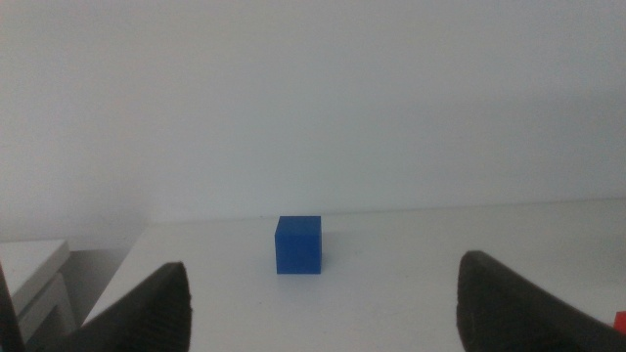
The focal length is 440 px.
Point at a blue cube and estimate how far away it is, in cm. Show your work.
Position in the image: (298, 229)
Opposite edges: (298, 216), (298, 273)
Size in pixels = 273 − 216 = 57 px
Physical size ≈ 6.7 cm
Depth = focal length × physical size / size in pixels = 440 × 6.7 / 57 = 51.7 cm
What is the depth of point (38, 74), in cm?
58.9
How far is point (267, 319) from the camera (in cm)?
44.4
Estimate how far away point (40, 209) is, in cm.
65.3
